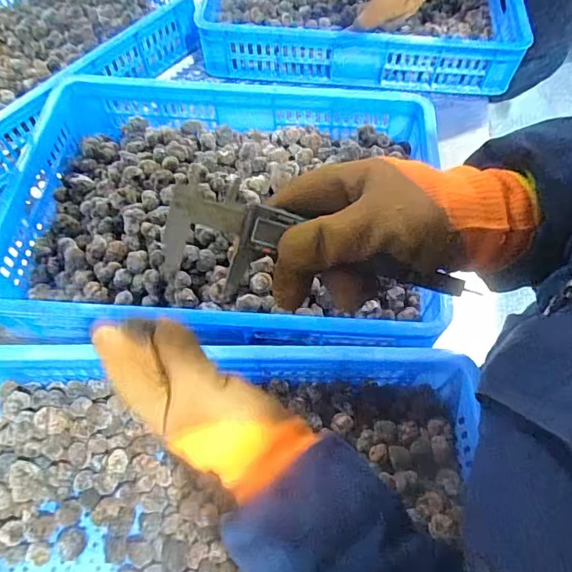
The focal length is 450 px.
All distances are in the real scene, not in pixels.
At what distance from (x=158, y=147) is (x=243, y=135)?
138mm

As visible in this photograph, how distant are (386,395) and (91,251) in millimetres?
430

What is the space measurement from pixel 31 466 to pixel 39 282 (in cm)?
25.6

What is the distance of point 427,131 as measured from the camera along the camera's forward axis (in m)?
0.69

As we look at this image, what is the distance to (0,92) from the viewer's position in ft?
2.50

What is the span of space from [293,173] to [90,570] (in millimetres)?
549

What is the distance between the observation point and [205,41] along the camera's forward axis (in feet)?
2.57

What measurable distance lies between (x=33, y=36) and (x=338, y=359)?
2.627ft

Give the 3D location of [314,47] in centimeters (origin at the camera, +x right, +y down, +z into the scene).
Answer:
(5.1, -41.7, 79.3)

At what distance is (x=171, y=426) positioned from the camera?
31.8cm

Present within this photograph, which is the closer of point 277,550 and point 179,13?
point 277,550

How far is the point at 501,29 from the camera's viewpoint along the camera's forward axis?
0.85 metres

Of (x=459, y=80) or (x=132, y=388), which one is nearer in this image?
(x=132, y=388)

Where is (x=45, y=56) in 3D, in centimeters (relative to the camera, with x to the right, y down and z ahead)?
(-42.2, -40.3, 81.1)

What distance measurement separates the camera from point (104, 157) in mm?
714

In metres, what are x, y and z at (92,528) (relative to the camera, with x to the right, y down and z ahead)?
(-0.212, 0.267, 0.492)

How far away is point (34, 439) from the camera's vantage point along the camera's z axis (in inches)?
19.95

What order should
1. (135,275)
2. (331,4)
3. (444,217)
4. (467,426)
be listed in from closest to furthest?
(444,217) → (467,426) → (135,275) → (331,4)

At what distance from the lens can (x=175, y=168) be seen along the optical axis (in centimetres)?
65.9

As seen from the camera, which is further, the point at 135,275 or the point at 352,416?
the point at 135,275

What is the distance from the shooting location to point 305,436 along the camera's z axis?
1.053 ft

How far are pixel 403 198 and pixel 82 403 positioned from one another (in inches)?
17.29

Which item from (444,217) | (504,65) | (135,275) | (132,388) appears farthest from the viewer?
(504,65)
